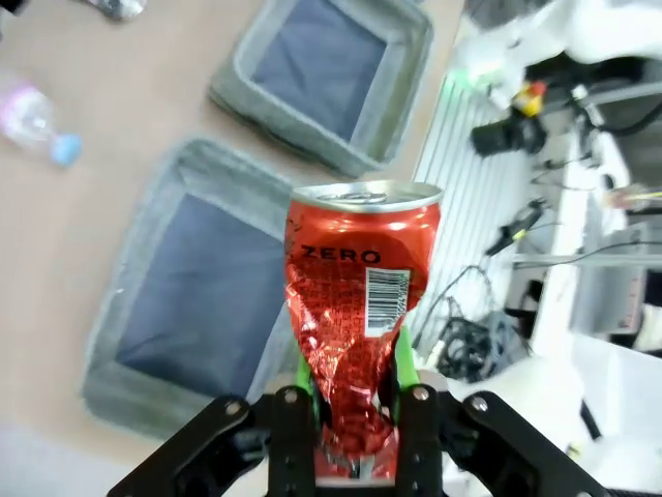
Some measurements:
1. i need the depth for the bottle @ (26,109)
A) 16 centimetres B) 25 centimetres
B
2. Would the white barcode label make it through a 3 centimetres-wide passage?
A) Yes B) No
A
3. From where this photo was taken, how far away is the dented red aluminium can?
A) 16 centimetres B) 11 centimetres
B
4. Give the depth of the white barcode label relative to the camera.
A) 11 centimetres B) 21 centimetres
A
